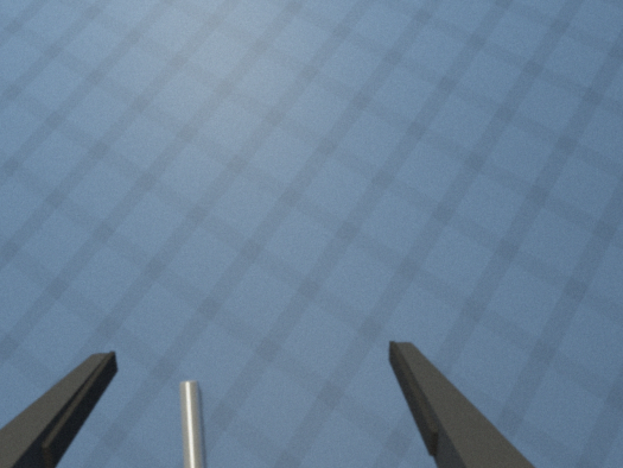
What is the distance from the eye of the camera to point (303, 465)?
19.3 cm

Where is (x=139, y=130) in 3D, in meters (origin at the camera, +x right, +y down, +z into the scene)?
(-0.095, -0.057, 0.245)

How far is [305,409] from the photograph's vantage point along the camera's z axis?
20.0cm

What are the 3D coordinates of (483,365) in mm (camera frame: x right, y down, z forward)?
(77, 59, 206)

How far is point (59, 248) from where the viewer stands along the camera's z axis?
0.733ft

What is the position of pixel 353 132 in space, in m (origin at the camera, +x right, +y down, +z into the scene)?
(0.022, -0.055, 0.244)

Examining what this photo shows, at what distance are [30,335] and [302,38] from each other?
0.704 ft

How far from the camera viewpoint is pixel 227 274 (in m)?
0.219

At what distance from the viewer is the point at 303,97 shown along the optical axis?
0.824 ft

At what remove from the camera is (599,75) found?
0.836 feet

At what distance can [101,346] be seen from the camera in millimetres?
208

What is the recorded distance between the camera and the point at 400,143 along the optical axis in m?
0.242

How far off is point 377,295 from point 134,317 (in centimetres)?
11.7

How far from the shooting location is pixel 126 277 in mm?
219
